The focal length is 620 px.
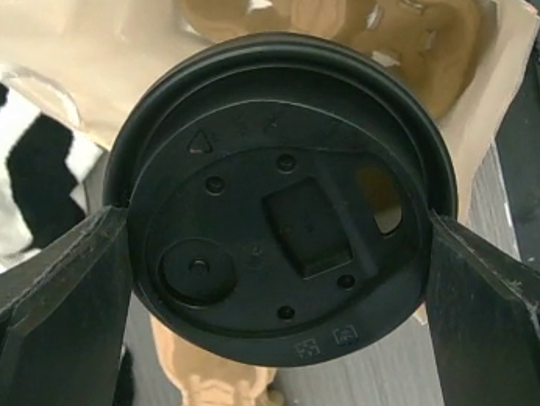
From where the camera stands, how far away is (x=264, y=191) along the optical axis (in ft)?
0.456

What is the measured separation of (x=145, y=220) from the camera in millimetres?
141

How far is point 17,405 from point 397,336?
0.471 m

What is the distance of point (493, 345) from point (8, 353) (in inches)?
2.59

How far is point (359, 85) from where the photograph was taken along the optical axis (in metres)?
0.139

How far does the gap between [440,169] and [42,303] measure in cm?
9.2

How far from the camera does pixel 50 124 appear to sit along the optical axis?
548 mm

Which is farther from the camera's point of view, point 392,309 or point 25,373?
point 392,309

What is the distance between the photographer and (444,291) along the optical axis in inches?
4.59

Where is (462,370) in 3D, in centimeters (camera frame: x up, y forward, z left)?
(-2.9, 10.8, -3.4)

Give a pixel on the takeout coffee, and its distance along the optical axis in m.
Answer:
(259,180), 0.138 m

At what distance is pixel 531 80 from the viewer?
1.394 ft

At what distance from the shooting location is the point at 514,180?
1.480 feet

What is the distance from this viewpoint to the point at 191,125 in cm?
13.2

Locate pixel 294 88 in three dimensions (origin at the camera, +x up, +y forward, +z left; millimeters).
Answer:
(25, 132, -5)

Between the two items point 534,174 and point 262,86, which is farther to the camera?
point 534,174

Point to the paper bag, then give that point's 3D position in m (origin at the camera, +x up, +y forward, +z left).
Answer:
(25, 0), at (0.085, 0.253, 0.103)

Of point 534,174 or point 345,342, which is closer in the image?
point 345,342

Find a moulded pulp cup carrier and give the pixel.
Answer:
[322, 0]

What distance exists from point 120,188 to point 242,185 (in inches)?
1.21
